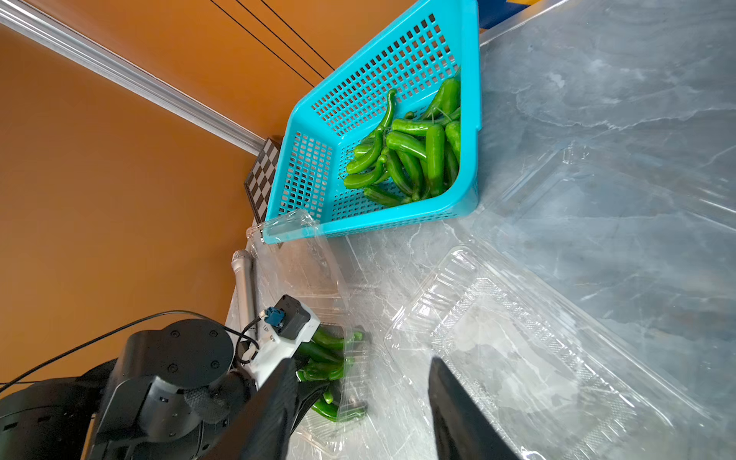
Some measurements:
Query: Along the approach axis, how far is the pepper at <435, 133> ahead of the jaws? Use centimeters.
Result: ~25.8 centimeters
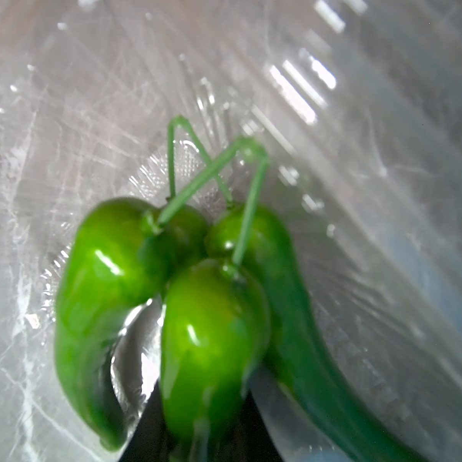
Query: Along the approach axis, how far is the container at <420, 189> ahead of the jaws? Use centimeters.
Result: ~1.8 centimeters
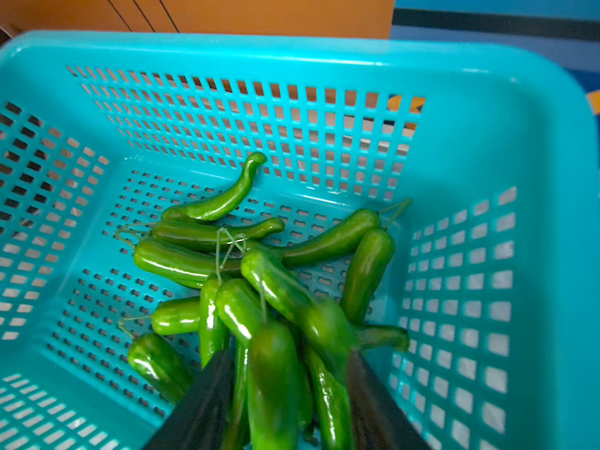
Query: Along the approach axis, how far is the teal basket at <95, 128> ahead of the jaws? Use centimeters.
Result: ~18.8 centimeters
